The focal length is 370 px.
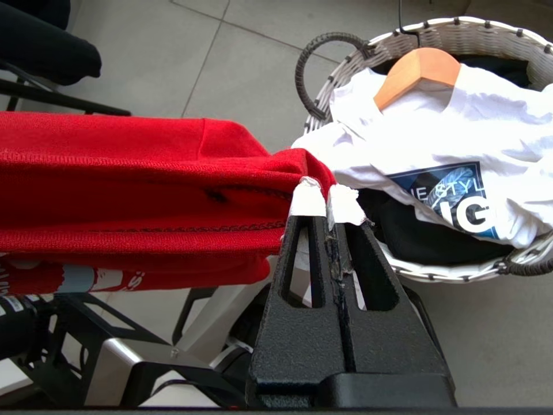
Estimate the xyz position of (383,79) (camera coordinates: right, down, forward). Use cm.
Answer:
(16.2, -19.4, 55.4)

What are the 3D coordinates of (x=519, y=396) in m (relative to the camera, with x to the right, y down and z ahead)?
(0.493, 0.382, 0.721)

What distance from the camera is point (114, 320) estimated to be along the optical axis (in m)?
0.493

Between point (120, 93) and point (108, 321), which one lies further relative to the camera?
point (120, 93)

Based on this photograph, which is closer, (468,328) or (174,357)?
(174,357)

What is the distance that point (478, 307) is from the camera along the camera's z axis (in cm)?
76.0

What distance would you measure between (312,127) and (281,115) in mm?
400

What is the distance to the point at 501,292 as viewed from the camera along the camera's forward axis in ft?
2.439

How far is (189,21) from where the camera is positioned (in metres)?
1.121

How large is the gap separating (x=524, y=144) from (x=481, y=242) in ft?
0.441

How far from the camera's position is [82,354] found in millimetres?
506

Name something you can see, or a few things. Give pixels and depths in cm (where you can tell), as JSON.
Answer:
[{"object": "laundry basket", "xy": [499, 34], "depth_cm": 46.7}, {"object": "white printed T-shirt", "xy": [499, 150], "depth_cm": 44.5}, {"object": "wooden hanger", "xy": [417, 72]}]

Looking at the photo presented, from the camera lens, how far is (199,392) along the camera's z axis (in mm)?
423

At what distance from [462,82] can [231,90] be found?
700 mm

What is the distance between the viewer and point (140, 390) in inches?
17.50

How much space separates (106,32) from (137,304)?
91.1cm

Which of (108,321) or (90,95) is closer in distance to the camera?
(108,321)

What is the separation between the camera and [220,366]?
0.513 m
